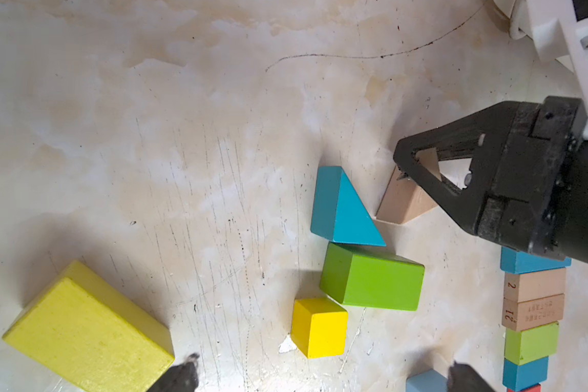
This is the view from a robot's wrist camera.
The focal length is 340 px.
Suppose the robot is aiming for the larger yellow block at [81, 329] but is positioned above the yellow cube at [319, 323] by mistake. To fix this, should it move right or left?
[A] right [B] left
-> B
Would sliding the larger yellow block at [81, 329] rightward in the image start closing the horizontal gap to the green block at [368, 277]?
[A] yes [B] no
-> A
